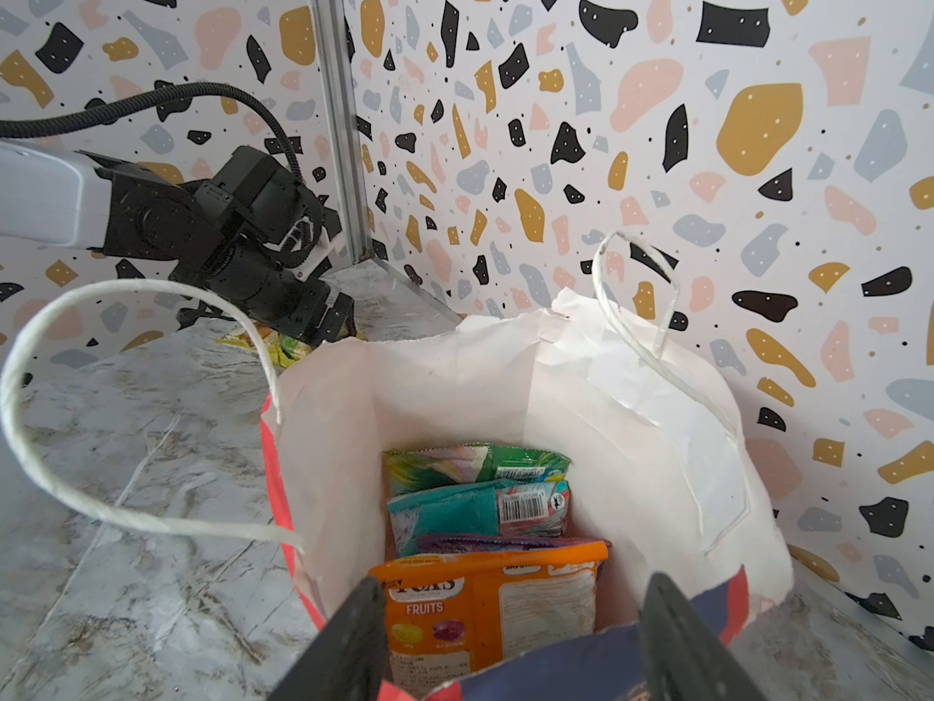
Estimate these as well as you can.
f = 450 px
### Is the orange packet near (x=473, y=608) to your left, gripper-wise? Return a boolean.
True

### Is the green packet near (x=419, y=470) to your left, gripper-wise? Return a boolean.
True

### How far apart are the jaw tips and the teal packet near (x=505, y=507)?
Approximately 23.9 centimeters

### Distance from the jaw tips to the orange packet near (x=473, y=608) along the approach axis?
Approximately 10.2 centimeters

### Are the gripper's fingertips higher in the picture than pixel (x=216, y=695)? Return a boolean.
True

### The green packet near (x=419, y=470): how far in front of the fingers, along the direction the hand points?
Approximately 18.8 centimeters

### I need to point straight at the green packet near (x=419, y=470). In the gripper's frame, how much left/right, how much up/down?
Left by 7.0 centimeters, down by 13.4 centimeters

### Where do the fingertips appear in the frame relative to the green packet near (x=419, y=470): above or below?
Below

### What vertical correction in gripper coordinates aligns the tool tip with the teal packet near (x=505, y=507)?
Down by 15.8 centimeters

